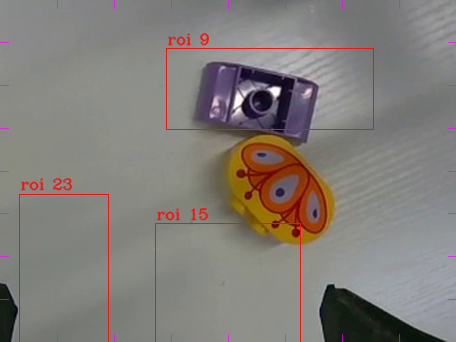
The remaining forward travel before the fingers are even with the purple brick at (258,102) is 15.3 cm.
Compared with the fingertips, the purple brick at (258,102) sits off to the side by 4.4 cm right.
